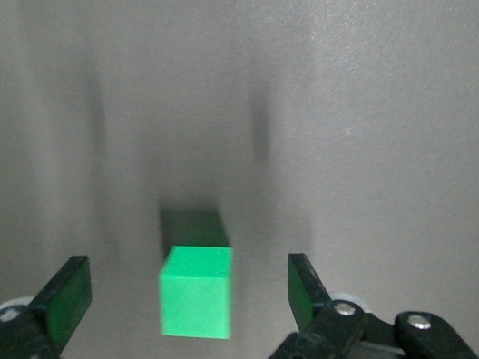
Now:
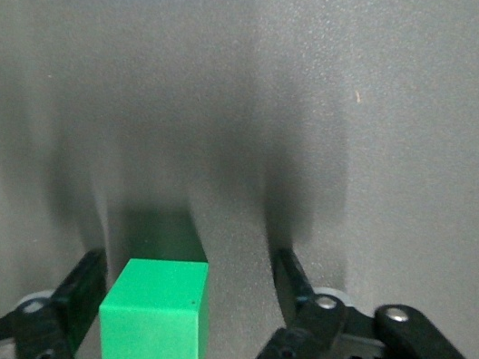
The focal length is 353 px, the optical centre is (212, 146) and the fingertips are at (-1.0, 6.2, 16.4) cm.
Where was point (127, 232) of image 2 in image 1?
[168, 226]
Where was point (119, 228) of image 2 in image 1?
[161, 222]
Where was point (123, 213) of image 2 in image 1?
[163, 211]
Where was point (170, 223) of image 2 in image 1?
[200, 218]
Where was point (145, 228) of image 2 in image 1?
[181, 222]
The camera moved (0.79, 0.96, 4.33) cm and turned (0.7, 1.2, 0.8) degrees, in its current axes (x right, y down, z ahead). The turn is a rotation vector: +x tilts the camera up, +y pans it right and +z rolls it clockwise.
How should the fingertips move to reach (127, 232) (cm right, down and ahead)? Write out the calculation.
In image 1: (168, 226)
Lens distortion: small
With the camera's turn undone = (168, 226) rotated by (-0.7, -1.2, -0.8) degrees = (161, 231)
Parallax in x = 161 − 127 = 34 px
Pixels from centre = 161 − 212 = -51 px
Depth = (focal length × move right − pixels from centre × move ahead) ÷ parallax = (353 × 0.79 − (-51) × 4.33) ÷ 34 = (278.87 − (-220.83)) ÷ 34 = 499.7 ÷ 34 = 14.7 cm
Right of the camera = (x − centre x) × depth ÷ focal length = (127 − 212) × 14.7 ÷ 353 = -3.5 cm
Down from the camera = (y − centre y) × depth ÷ focal length = (232 − 146) × 14.7 ÷ 353 = 3.6 cm
From the fingertips = (right, down, depth) − fingertips = (-3.5, 3.6, 14.7) − (-1.0, 6.2, 16.4) = (-2.5, -2.6, -1.7) cm
Between the fingers? no
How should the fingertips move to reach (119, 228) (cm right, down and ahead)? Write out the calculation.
In image 1: (161, 222)
Lens distortion: small
With the camera's turn undone = (161, 222) rotated by (-0.7, -1.2, -0.8) degrees = (154, 228)
Parallax in x = 154 − 119 = 35 px
Pixels from centre = 154 − 212 = -58 px
Depth = (focal length × move right − pixels from centre × move ahead) ÷ parallax = (353 × 0.79 − (-58) × 4.33) ÷ 35 = (278.87 − (-251.14)) ÷ 35 = 530.01 ÷ 35 = 15.1 cm
Right of the camera = (x − centre x) × depth ÷ focal length = (119 − 212) × 15.1 ÷ 353 = -4.0 cm
Down from the camera = (y − centre y) × depth ÷ focal length = (228 − 146) × 15.1 ÷ 353 = 3.5 cm
From the fingertips = (right, down, depth) − fingertips = (-4.0, 3.5, 15.1) − (-1.0, 6.2, 16.4) = (-3.0, -2.7, -1.3) cm
Between the fingers? no
